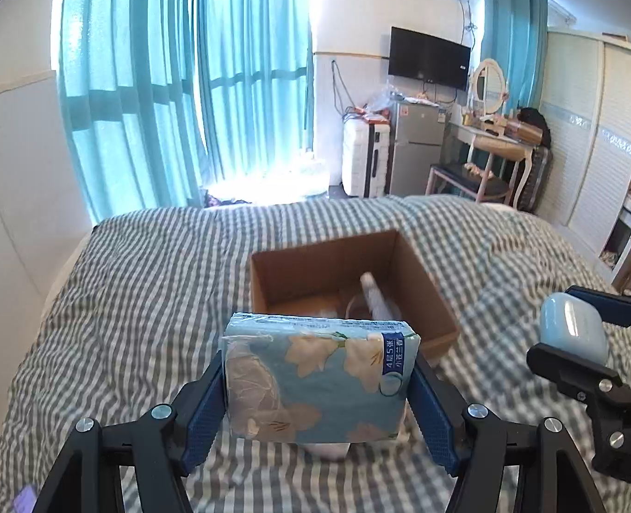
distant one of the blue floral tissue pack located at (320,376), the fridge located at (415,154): fridge
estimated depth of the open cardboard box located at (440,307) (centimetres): 31
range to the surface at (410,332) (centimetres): 10
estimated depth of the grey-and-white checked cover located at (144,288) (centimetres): 43
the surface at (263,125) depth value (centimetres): 221
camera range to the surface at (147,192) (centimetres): 122
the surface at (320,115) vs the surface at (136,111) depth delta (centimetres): 110
